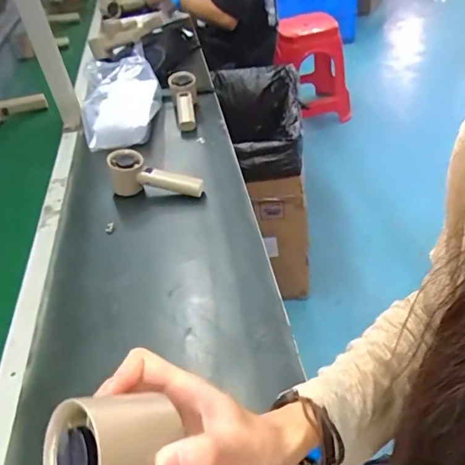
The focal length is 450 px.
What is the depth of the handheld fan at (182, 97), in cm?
96.6
